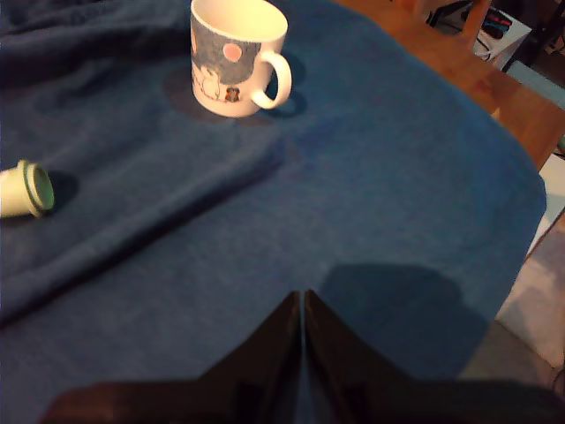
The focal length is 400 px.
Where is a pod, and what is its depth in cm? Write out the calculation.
Location: (25, 187)
Endpoints: (27, 161), (27, 215)
Span in pixels = 215 - 161 = 54 px
Real span ≈ 3.4 cm
Depth = focal length * real span / span in pixels = 400 * 3.4 / 54 = 25.2 cm
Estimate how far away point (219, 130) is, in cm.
35.5
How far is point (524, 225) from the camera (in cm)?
35.8
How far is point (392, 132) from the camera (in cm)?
41.0
